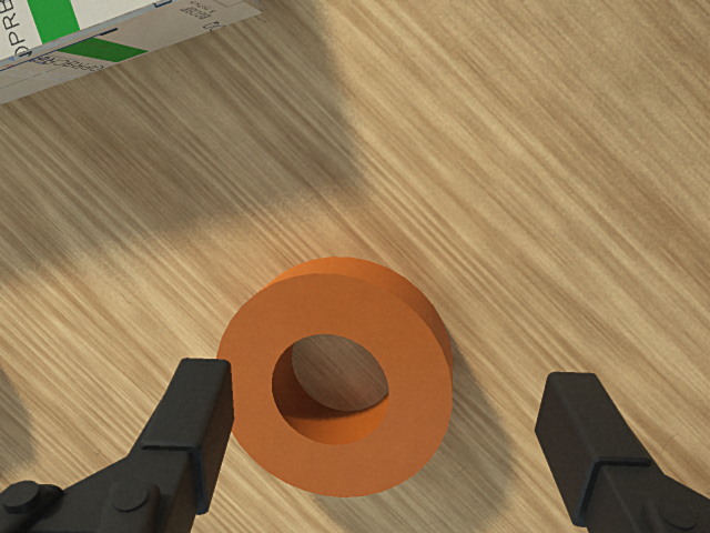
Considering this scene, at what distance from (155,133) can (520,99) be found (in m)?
0.101

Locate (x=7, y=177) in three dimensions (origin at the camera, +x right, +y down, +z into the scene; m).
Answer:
(-0.107, -0.028, 0.171)

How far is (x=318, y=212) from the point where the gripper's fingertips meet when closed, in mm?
61

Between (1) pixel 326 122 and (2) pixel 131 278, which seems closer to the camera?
(1) pixel 326 122

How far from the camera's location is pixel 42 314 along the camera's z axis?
18.1cm

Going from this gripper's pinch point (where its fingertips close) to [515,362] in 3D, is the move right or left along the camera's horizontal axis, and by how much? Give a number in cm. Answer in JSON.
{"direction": "right", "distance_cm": 3.8}

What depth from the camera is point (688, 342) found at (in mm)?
146

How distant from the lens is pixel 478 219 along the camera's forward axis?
0.487 ft

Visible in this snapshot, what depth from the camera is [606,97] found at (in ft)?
0.446

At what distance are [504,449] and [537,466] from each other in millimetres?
11

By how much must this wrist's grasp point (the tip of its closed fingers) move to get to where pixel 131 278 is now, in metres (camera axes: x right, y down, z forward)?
(-0.076, -0.023, 0.057)

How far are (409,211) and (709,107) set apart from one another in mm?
76

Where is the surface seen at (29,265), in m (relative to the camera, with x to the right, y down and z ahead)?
(-0.104, 0.000, 0.177)

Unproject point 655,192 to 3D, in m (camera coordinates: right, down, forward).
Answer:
(0.075, -0.018, 0.139)

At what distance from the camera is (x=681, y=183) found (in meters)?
0.137

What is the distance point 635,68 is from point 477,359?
84mm

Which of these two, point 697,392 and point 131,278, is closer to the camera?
point 697,392

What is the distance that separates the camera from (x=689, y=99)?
0.133m

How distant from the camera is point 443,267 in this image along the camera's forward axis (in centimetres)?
15.3

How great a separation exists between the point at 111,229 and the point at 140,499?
111 millimetres

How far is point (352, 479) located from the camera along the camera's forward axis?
0.152 metres

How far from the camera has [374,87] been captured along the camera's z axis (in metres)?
0.145

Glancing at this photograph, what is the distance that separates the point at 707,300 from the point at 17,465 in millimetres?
227
